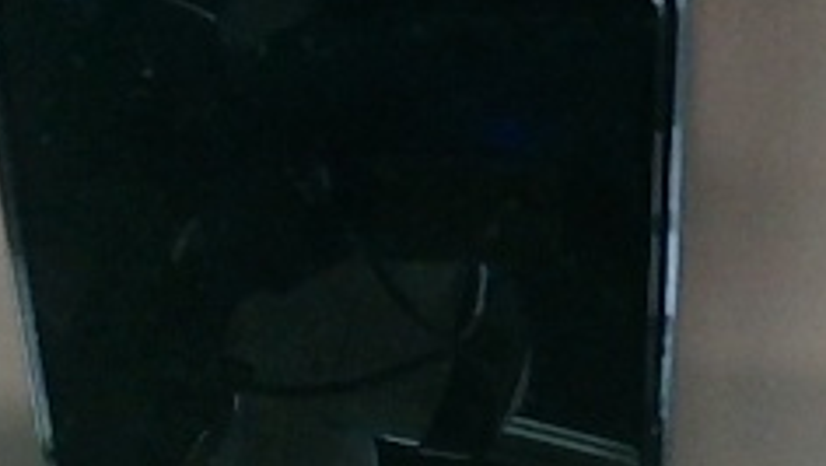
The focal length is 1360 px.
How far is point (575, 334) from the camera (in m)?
0.145
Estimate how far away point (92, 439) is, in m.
0.154
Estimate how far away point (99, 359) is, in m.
0.150
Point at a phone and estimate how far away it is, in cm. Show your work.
Pixel: (337, 173)
Endpoints: (40, 429), (663, 429)
Apparent size = 663 − 40 = 623 px
Actual size ≈ 7.0 cm
Depth = focal length × actual size ÷ apparent size = 1360 × 7.0 ÷ 623 = 15.3 cm
